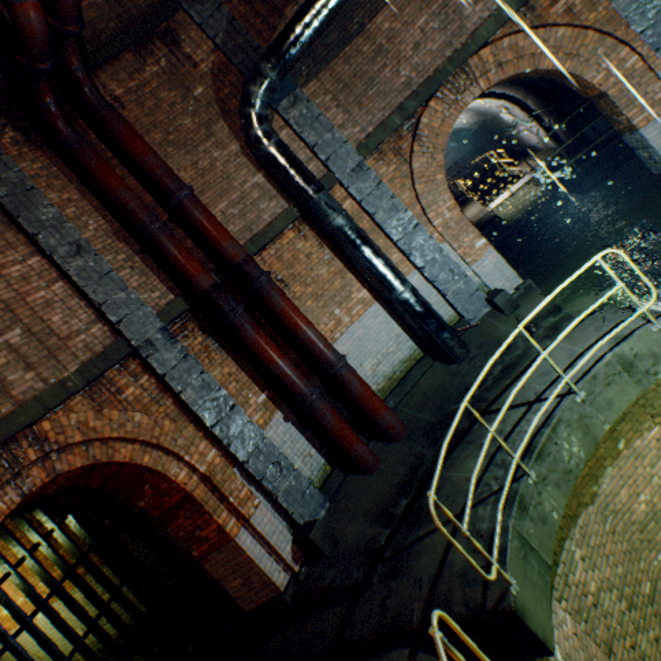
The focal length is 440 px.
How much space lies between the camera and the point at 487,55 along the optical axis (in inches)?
332

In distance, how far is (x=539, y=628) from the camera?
16.0ft

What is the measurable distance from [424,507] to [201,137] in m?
7.96

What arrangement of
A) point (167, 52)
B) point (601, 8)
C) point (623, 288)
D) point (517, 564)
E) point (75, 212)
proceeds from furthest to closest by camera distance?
point (167, 52) > point (601, 8) > point (75, 212) > point (623, 288) > point (517, 564)

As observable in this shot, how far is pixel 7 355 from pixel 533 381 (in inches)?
308

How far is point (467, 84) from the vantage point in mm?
8714

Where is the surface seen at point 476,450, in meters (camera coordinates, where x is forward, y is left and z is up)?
(7.02, -2.16, -1.78)

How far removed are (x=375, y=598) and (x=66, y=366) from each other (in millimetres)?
5338

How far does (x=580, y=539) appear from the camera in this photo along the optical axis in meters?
6.46

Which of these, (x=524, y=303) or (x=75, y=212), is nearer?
(x=75, y=212)

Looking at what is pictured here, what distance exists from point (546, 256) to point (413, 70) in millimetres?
5683

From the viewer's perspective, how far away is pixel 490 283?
9.74m

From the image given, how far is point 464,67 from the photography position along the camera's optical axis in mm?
8596

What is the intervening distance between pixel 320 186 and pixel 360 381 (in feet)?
12.9

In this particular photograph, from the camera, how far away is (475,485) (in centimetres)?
644

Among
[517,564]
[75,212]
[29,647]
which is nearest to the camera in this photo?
[517,564]

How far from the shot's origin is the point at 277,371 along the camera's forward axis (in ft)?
25.6

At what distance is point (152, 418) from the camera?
6.56m

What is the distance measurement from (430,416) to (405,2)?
8.19m

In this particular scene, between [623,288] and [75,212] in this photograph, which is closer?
[623,288]

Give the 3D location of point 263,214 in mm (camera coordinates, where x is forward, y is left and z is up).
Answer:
(8921, 1437, 2457)

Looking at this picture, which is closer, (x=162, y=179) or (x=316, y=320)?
(x=162, y=179)

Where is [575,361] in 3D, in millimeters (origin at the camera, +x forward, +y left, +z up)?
(7031, -3632, -435)
